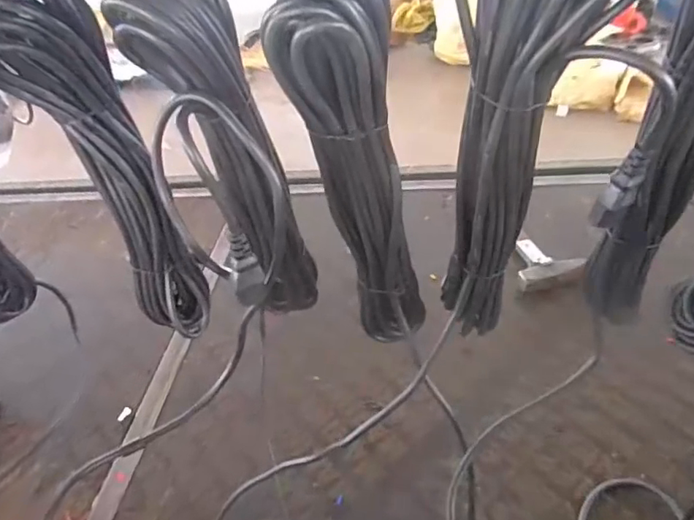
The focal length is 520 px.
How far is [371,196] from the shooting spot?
0.397 meters

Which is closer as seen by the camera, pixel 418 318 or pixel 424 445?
pixel 418 318

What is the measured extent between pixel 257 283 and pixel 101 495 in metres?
0.537

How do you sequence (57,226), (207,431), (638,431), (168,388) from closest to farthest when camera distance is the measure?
(638,431) < (207,431) < (168,388) < (57,226)

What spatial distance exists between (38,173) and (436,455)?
116.7 centimetres

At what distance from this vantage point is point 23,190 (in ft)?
4.154

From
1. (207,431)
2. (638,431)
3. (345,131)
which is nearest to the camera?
(345,131)

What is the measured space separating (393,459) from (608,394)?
31.8cm

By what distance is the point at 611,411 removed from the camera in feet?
2.375

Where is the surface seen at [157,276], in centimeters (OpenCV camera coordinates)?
(-17.9, 1.5, 50.2)

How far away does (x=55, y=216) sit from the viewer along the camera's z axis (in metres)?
1.268

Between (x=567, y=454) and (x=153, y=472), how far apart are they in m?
0.575

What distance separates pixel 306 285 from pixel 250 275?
0.458ft

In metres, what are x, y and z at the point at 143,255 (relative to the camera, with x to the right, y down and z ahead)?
(-0.187, -0.004, 0.489)

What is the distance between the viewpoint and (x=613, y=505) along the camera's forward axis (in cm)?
64.6

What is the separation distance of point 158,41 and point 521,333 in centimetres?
71.7

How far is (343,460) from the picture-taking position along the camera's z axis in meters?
0.751

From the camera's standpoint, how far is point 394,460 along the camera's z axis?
721 mm

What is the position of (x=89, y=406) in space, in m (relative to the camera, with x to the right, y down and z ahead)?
(-0.398, 0.226, 0.838)

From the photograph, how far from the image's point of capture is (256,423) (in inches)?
31.22

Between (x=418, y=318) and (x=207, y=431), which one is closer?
(x=418, y=318)

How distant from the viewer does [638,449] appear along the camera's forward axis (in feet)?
2.275

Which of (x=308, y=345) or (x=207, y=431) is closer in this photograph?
(x=207, y=431)
